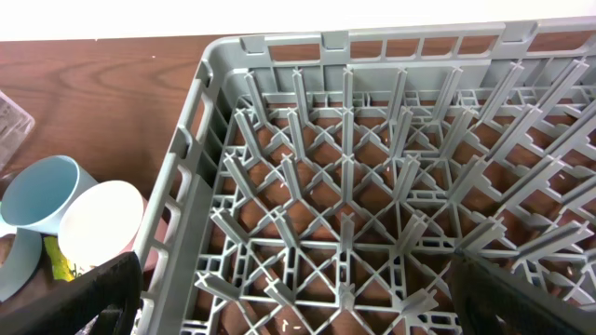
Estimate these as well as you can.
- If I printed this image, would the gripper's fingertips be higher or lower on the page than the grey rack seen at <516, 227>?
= lower
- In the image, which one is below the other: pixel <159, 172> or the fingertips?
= the fingertips
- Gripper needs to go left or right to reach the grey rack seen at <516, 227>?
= right
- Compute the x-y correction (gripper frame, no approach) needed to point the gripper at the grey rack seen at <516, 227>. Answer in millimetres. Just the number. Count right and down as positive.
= 212, 103
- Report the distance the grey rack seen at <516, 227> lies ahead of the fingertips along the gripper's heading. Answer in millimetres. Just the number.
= 168
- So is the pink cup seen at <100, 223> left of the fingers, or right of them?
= left
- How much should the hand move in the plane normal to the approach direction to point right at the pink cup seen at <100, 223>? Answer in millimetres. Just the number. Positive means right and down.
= -172, 84
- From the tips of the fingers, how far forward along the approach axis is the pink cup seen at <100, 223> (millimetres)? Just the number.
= 145
